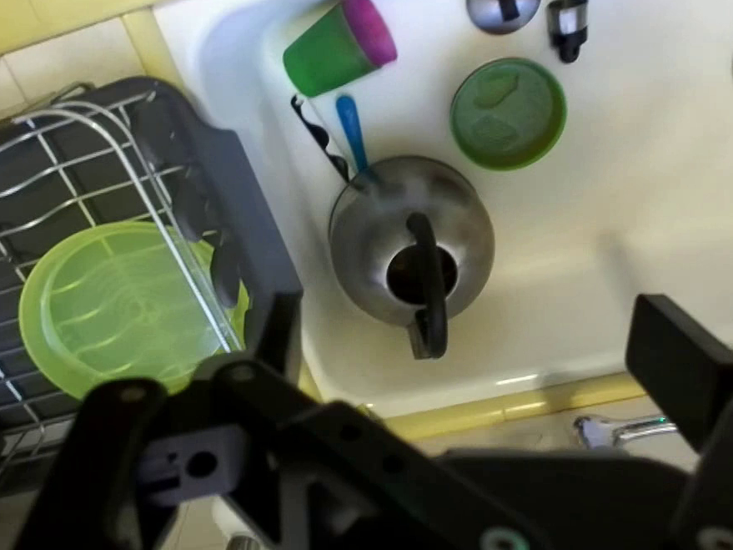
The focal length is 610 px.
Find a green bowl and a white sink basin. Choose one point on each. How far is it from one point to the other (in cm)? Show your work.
Green bowl: at (507, 108), depth ≈ 64.6 cm
White sink basin: at (696, 196), depth ≈ 71.8 cm
Difference in the image plane ≈ 25.6 cm
Depth difference = 71.8 − 64.6 = 7.2 cm
Straight-line distance = √(difference in the image plane² + depth difference²) = √(25.6² + 7.2²) = 26.6 cm
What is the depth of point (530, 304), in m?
0.754
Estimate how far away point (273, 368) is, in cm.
12.1
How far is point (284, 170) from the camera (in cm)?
66.9
